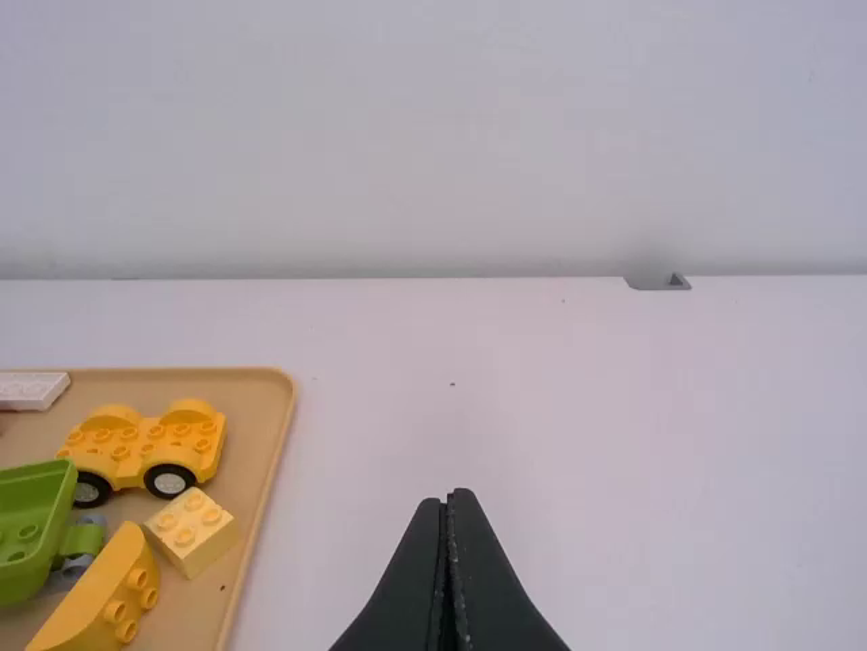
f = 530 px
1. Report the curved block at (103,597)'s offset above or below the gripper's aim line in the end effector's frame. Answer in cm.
down 14.1 centimeters
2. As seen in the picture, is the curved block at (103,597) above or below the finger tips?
below
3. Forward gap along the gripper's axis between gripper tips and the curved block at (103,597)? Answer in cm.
9.0 centimeters
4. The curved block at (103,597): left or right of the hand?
left
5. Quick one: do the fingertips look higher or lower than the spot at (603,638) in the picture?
higher
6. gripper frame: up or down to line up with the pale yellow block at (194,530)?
down
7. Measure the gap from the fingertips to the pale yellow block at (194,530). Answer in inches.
9.3 inches
